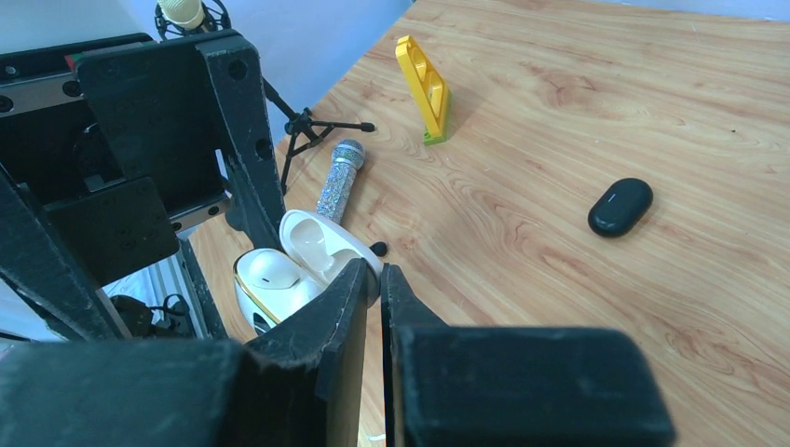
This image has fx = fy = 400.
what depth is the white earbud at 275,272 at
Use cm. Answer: ~14.8 cm
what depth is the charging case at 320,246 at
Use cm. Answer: ~15.7 cm
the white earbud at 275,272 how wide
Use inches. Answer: ~0.7 in
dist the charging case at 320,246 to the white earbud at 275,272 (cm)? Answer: ~2.0 cm
